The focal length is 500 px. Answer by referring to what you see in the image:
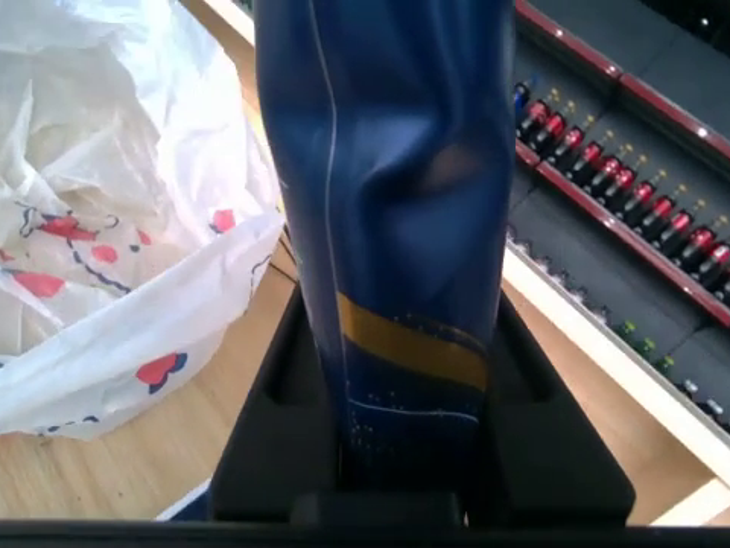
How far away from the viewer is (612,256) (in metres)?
1.746

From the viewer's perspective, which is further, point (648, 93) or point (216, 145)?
point (648, 93)

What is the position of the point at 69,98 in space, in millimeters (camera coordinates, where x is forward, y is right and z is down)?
(332, -202, -120)

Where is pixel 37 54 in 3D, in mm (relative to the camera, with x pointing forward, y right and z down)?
(300, -202, -136)

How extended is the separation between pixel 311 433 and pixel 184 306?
151 millimetres

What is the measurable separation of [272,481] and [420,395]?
0.023 metres

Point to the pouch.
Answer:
[387, 213]

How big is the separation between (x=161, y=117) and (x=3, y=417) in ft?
0.751

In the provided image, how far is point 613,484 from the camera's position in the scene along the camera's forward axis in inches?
2.61

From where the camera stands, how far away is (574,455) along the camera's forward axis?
70 millimetres

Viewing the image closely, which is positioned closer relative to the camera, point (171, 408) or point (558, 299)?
point (171, 408)

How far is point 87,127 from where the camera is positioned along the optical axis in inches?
13.87

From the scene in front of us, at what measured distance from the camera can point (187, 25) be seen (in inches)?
11.96

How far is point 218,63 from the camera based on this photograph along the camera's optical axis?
31.8cm

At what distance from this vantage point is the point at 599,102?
174.7cm

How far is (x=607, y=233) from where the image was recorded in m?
1.739

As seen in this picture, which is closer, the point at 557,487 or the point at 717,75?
the point at 557,487

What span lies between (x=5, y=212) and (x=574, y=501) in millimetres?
351
